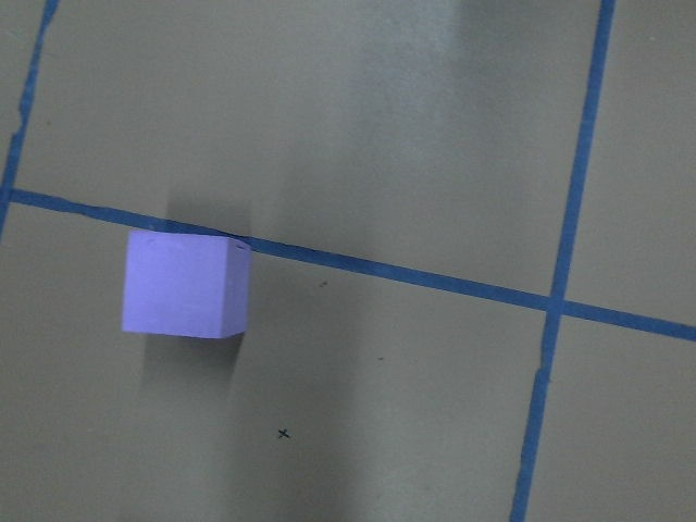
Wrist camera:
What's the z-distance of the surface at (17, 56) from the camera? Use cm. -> 36.7 cm
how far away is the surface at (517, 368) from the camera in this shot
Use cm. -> 34.2 cm
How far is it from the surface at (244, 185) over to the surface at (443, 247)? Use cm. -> 14.6 cm
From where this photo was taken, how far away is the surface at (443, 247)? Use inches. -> 13.7 in
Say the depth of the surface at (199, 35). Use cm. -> 36.3 cm
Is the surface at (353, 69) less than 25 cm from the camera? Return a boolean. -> False
